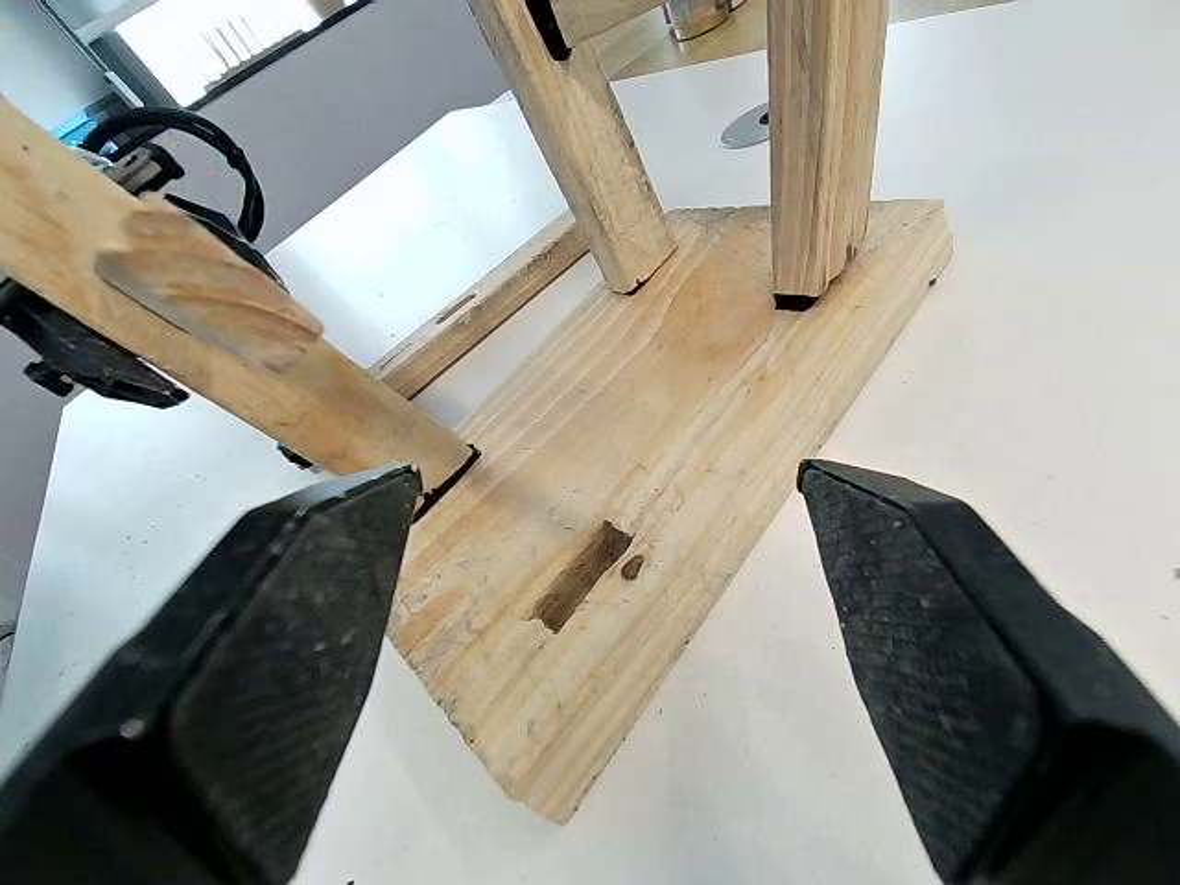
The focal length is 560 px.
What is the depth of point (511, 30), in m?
0.20
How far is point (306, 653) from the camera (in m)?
0.07
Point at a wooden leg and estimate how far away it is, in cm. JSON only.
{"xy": [825, 41], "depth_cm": 15.2}
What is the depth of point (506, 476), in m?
0.21
